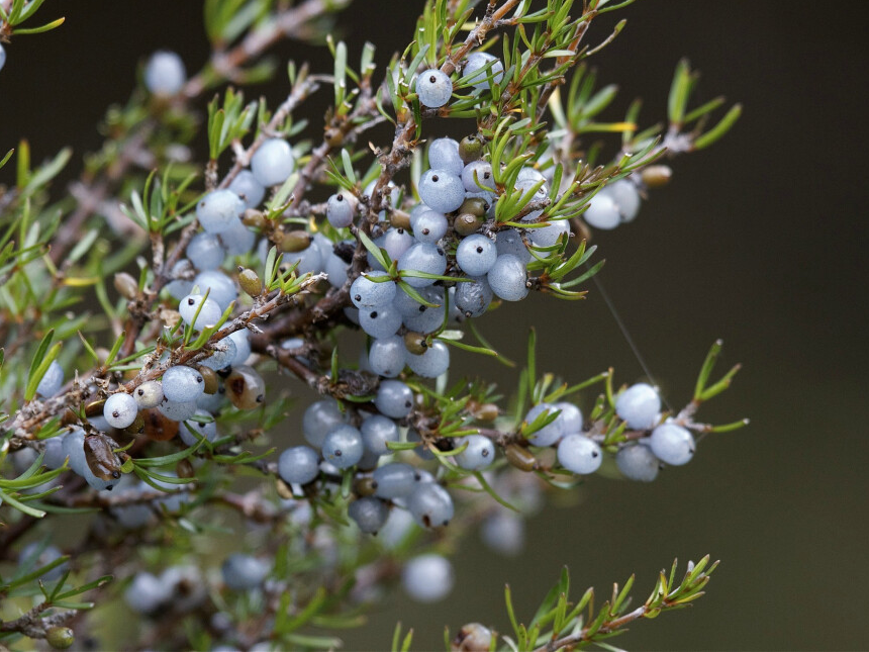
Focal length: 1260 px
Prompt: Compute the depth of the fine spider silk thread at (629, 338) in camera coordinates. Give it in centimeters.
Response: About 19.4cm

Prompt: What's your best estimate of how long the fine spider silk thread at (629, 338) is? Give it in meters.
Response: About 0.023m

